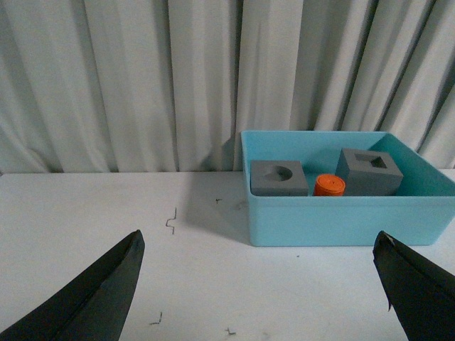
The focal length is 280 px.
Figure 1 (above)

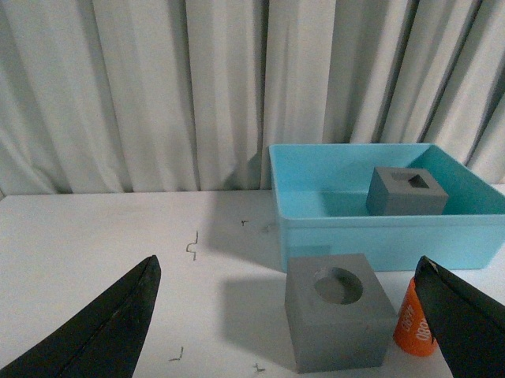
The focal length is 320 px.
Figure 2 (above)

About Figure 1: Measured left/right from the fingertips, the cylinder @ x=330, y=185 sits 16.1 centimetres to the right.
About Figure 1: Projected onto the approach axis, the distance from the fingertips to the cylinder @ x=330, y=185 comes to 31.5 centimetres.
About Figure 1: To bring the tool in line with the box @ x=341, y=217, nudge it right.
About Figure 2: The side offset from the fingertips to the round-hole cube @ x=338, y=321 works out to 7.0 centimetres to the right.
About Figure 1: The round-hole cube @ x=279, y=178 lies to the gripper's right.
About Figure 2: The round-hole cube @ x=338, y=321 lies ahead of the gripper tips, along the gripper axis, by 11.1 centimetres.
